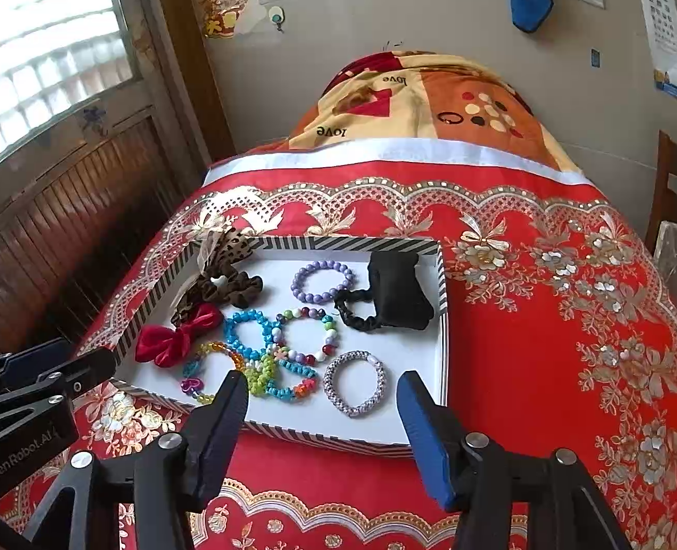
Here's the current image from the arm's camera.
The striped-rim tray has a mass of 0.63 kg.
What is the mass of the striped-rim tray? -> The striped-rim tray has a mass of 0.63 kg.
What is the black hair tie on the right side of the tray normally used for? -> It is normally used to hold hair together, such as in a ponytail.
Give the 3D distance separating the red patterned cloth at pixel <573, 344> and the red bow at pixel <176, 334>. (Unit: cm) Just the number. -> 41.1
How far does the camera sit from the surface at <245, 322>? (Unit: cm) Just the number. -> 33.2
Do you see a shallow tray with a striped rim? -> Yes, there is a shallow tray with a striped rim in view.
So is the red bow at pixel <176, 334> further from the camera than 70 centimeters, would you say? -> No
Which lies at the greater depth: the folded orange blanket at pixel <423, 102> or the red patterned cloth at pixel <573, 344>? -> folded orange blanket
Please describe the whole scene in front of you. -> A shallow white tray with a striped rim holds beaded bracelets and hair accessories on a red cloth with gold floral decoration. Behind it is an orange and yellow patterned fabric against a plain wall, with a wooden panel and a bright window on the left. Your dark gripper fingers reach in from the bottom of the view.
